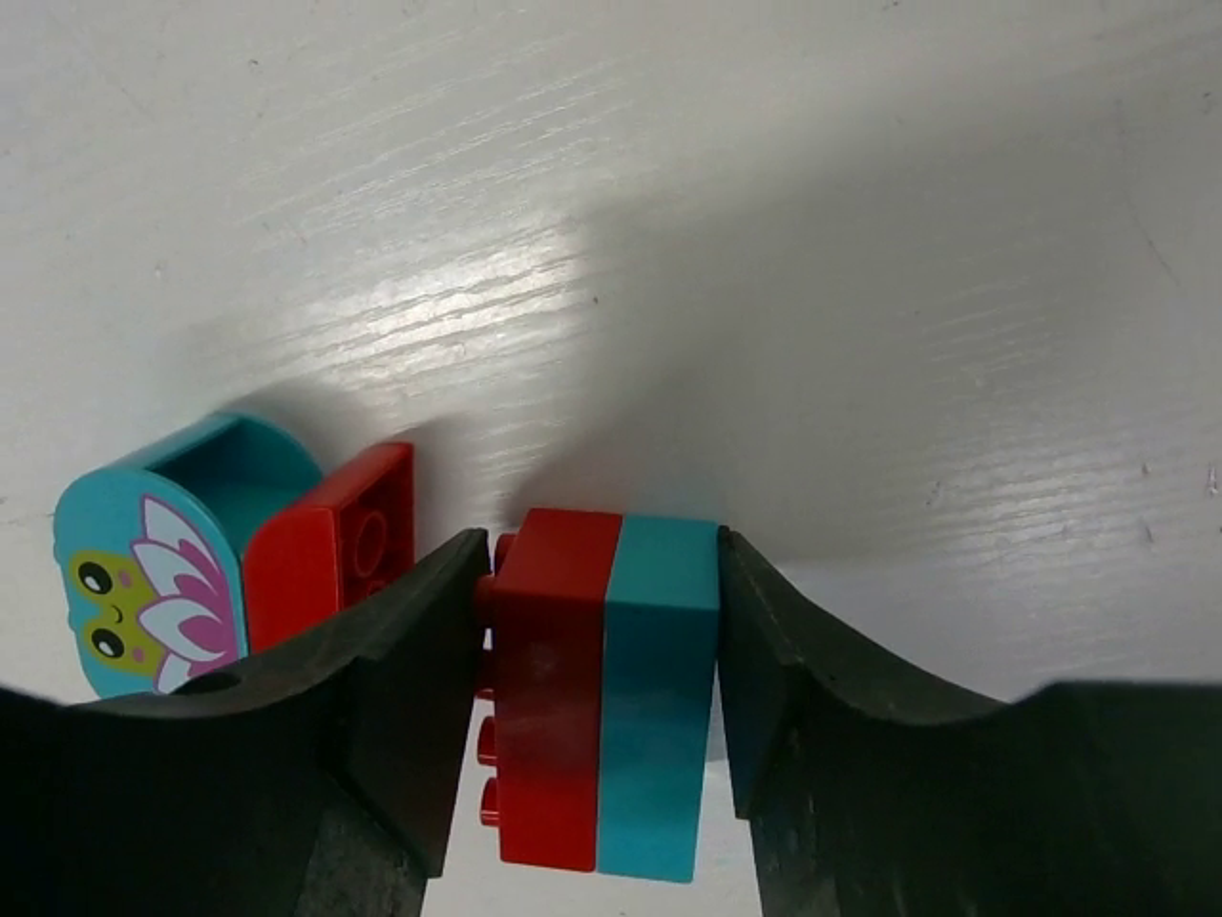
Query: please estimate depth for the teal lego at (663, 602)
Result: 4.8 inches.
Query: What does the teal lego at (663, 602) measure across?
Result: 0.7 inches.
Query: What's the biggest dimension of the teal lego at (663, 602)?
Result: 2.6 inches.
